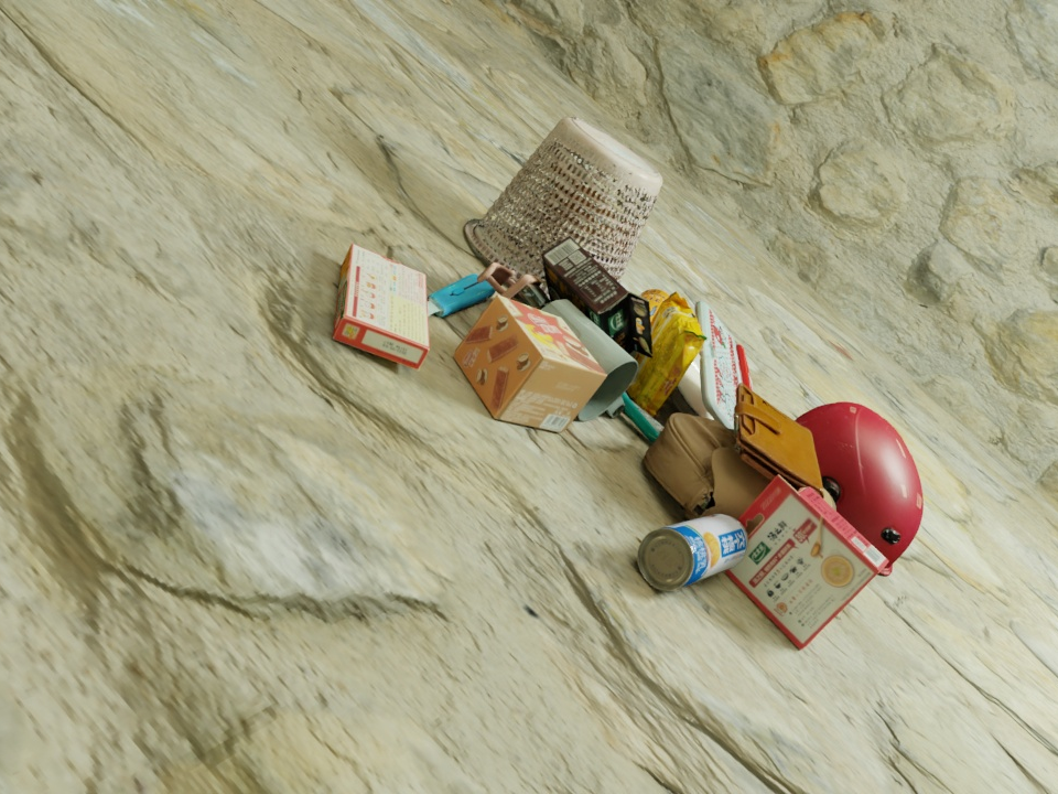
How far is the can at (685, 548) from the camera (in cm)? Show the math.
Endpoints: (638, 569), (746, 533)
Actual size ≈ 10.2 cm
Apparent size = sqrt((746 - 638)^2 + (569 - 533)^2) = 114 px
Focal length ≈ 1010 px
Distance from the camera = focal length * actual size / apparent size = 1010 * 10.2 / 114 = 90.4 cm
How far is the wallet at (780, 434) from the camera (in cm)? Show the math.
Endpoints: (738, 385), (827, 495)
Actual size ≈ 14.2 cm
Apparent size = sqrt((827 - 738)^2 + (495 - 385)^2) = 141 px
Distance from the camera = focal length * actual size / apparent size = 1010 * 14.2 / 141 = 101.7 cm
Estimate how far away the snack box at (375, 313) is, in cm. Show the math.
Endpoints: (338, 292), (429, 326)
Actual size ≈ 8.7 cm
Apparent size = sqrt((429 - 338)^2 + (326 - 292)^2) = 97 px
Distance from the camera = focal length * actual size / apparent size = 1010 * 8.7 / 97 = 90.6 cm
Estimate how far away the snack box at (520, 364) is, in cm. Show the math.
Endpoints: (473, 324), (581, 408)
Actual size ≈ 13.0 cm
Apparent size = sqrt((581 - 473)^2 + (408 - 324)^2) = 137 px
Distance from the camera = focal length * actual size / apparent size = 1010 * 13.0 / 137 = 95.8 cm
